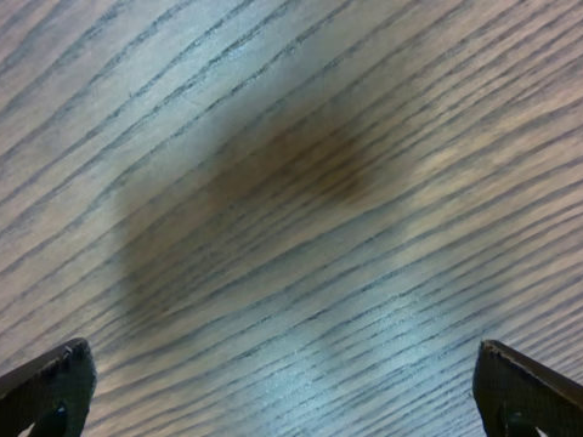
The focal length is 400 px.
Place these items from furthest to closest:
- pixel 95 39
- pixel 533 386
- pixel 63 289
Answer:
pixel 63 289 → pixel 95 39 → pixel 533 386

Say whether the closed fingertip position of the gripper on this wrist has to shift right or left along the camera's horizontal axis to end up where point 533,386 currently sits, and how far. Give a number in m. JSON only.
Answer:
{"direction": "right", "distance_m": 0.048}

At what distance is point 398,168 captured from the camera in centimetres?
14.0

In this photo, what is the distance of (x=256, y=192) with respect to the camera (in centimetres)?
13.9

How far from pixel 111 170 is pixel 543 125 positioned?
0.498ft

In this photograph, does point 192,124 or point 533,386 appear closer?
point 533,386

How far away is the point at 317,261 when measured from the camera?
14.7 cm

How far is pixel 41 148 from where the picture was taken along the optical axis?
0.428 ft

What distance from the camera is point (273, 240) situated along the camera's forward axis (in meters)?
0.14

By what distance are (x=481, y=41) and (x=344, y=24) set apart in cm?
4.6

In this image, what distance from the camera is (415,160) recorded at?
0.14 meters

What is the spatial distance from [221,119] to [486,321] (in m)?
0.13

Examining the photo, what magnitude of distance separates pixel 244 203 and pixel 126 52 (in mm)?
62

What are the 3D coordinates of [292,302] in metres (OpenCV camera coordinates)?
(0.000, 0.032, 0.151)

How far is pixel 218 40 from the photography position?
125 mm

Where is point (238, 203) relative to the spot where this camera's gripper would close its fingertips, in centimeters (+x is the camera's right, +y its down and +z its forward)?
(-1.6, -4.0, 4.5)

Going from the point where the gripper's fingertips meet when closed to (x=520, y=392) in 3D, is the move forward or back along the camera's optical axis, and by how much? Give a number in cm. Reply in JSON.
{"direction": "back", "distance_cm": 1.7}

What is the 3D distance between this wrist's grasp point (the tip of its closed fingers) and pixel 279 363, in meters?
0.07

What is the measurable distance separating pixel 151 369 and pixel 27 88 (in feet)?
0.36

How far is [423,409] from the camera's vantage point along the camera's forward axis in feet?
0.55

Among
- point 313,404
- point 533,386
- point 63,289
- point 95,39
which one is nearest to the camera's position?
point 533,386

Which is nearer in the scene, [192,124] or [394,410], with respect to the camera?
[192,124]

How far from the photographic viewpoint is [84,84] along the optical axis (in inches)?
4.97

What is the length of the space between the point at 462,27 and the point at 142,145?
0.11 metres

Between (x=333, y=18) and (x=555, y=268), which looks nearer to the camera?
(x=333, y=18)

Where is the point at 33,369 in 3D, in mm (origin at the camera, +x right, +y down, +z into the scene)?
(-49, 29, 73)

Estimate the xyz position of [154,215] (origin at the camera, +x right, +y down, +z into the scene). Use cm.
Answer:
(-4.9, -0.1, 13.9)
